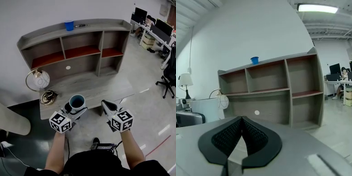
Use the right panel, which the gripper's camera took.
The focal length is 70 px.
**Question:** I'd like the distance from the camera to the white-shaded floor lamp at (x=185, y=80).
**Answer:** The camera is 0.516 m from the white-shaded floor lamp at (x=185, y=80).

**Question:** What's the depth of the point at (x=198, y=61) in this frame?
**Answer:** It's about 0.770 m away.

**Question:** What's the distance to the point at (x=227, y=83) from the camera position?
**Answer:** It's about 0.689 m away.

